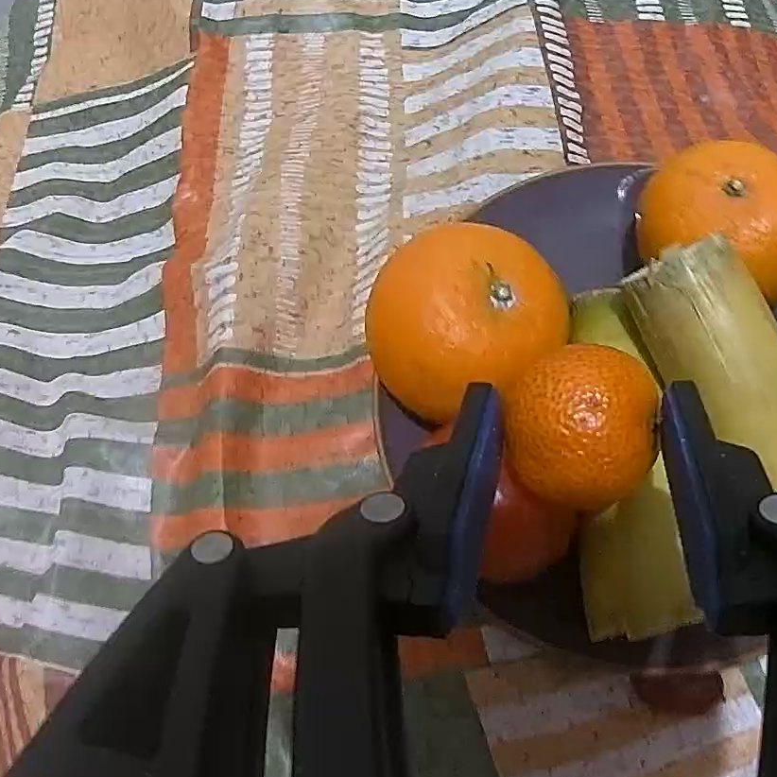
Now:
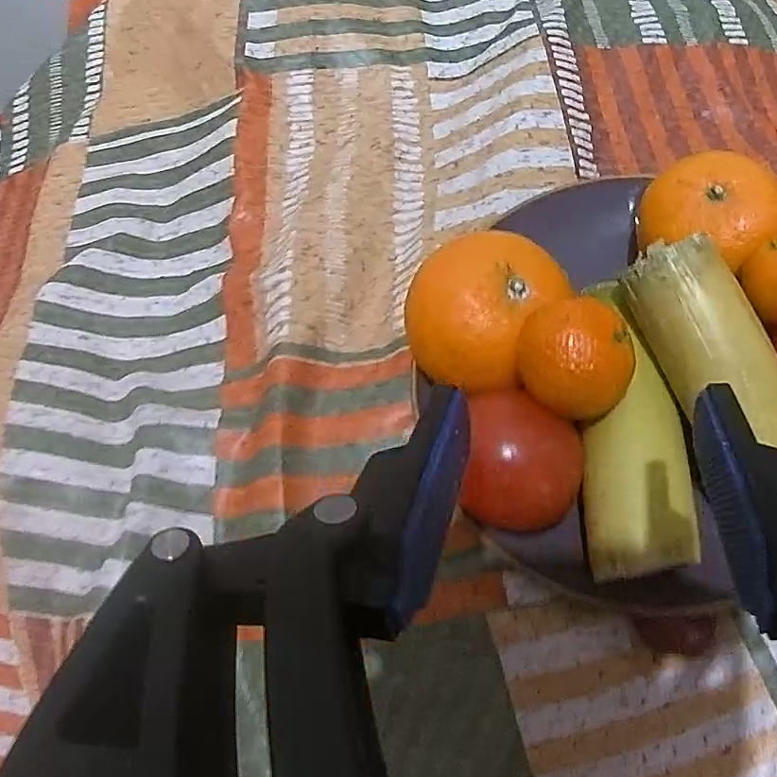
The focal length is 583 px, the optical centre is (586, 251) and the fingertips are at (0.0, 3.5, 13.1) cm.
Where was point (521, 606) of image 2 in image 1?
[503, 663]
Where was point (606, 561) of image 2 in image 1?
[605, 617]
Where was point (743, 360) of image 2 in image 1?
[768, 385]
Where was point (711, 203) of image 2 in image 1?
[728, 200]
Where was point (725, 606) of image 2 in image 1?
[733, 659]
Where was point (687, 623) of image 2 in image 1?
[693, 680]
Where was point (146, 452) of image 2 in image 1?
[76, 471]
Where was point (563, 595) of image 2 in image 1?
[551, 652]
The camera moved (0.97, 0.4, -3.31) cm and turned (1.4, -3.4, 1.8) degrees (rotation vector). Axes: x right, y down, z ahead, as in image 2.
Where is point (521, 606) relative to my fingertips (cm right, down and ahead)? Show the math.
In image 1: (503, 663)
Lens distortion: too large to triangulate
Estimated depth: about 16.9 cm
Right of the camera: about -2.2 cm
Down from the camera: about 11.9 cm
From the fingertips = (right, down, depth) - fingertips = (-2.2, 11.9, 16.9) - (0.0, 3.5, 13.1) = (-2.2, 8.4, 3.8) cm
Between the fingers? no
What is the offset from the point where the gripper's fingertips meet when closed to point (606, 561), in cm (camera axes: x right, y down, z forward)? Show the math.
In image 1: (605, 617)
Lens distortion: too large to triangulate
Estimated depth: about 15.5 cm
Right of the camera: about 0.6 cm
Down from the camera: about 9.2 cm
From the fingertips = (right, down, depth) - fingertips = (0.6, 9.2, 15.5) - (0.0, 3.5, 13.1) = (0.6, 5.7, 2.4) cm
Between the fingers? no
